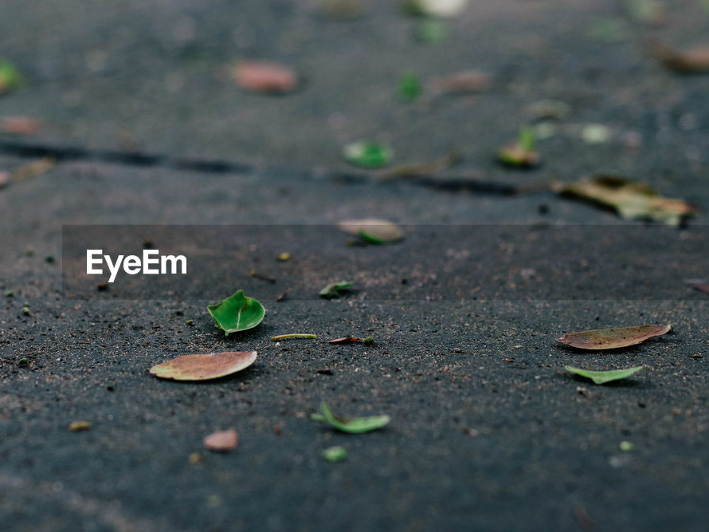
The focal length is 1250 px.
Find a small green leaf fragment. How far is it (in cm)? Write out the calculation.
Pixel: (350, 421)
Endpoints: (311, 416), (386, 424)
Apparent span = √((386 − 311)² + (424 − 416)²) = 75 px
Physical span ≈ 1.8 cm
Depth = focal length × physical span ÷ apparent span = 1250 × 1.8 ÷ 75 = 30.0 cm
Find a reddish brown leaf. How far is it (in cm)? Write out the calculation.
Pixel: (613, 336)
Endpoints: (558, 340), (671, 329)
Apparent span = √((671 − 558)² + (340 − 329)²) = 114 px
Physical span ≈ 3.0 cm
Depth = focal length × physical span ÷ apparent span = 1250 × 3.0 ÷ 114 = 32.9 cm
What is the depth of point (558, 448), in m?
0.29
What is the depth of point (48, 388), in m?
0.32
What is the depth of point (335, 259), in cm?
38.9
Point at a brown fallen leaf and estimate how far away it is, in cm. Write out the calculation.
Pixel: (628, 199)
Endpoints: (554, 184), (695, 214)
Apparent span = √((695 − 554)² + (214 − 184)²) = 144 px
Physical span ≈ 4.8 cm
Depth = focal length × physical span ÷ apparent span = 1250 × 4.8 ÷ 144 = 41.7 cm
